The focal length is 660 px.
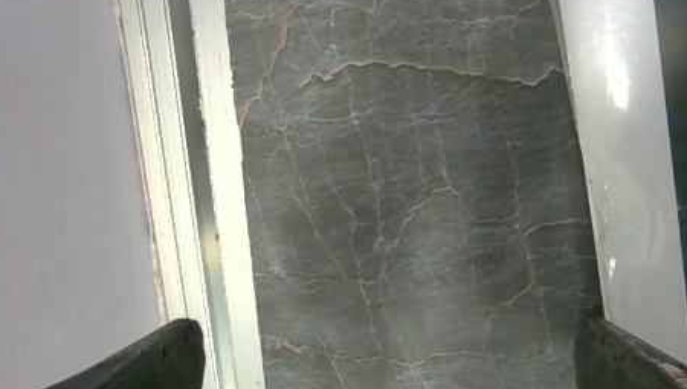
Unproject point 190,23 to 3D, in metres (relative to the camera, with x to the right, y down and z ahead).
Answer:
(-0.045, -0.051, 0.206)

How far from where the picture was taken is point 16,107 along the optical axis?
219mm

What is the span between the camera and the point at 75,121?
239 millimetres

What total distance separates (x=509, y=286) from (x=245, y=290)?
0.089m

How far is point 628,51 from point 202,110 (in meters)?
0.125

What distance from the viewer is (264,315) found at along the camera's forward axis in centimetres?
19.1

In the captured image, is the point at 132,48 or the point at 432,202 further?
the point at 132,48

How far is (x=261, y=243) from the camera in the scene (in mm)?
184

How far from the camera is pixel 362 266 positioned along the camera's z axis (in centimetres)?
17.0

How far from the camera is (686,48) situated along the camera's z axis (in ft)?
0.395

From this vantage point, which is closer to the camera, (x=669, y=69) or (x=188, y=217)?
(x=669, y=69)

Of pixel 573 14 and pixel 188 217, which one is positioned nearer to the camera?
pixel 573 14

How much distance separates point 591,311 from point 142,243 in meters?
0.186

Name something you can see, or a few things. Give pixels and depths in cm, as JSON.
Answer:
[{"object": "metal rail", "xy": [196, 186], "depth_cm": 21.4}]

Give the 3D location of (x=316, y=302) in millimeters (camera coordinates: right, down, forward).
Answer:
(-7, 30, 181)

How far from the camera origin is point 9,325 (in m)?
0.221

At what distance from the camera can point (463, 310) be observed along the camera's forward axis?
15.9 cm

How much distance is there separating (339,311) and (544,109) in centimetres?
7.7
